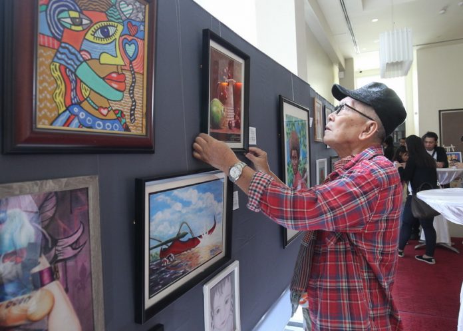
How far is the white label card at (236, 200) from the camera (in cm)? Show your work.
Endpoints: (236, 190), (235, 209)
Physical size ≈ 10.0 cm
Apparent size = √((236 - 235)² + (209 - 190)²) = 19 px
Focal length ≈ 300 px
Depth = focal length × physical size / apparent size = 300 × 10.0 / 19 = 157.9 cm
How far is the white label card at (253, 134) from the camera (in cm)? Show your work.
Endpoints: (252, 126), (252, 145)
Physical size ≈ 10.4 cm
Apparent size = 145 - 126 = 19 px
Depth = focal length × physical size / apparent size = 300 × 10.4 / 19 = 164.2 cm
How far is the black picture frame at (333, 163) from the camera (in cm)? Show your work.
Endpoints: (331, 156), (331, 171)
Physical size ≈ 19.0 cm
Apparent size = 171 - 156 = 15 px
Depth = focal length × physical size / apparent size = 300 × 19.0 / 15 = 380.0 cm
